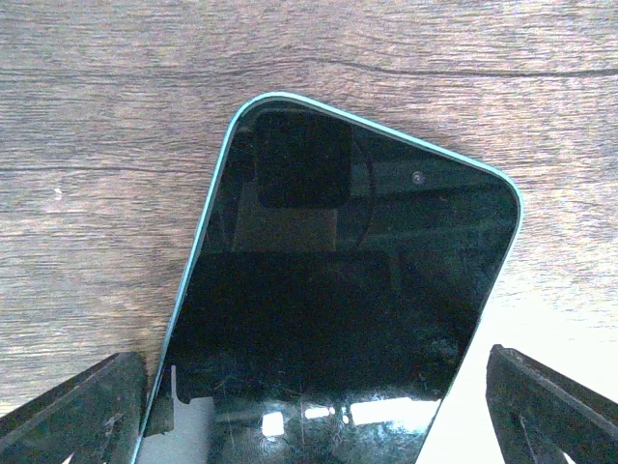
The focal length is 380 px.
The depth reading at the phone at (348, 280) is 92 mm.
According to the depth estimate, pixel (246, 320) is 91 mm from the camera.
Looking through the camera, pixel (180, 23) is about 84 mm away.
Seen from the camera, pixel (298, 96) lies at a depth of 82 mm.
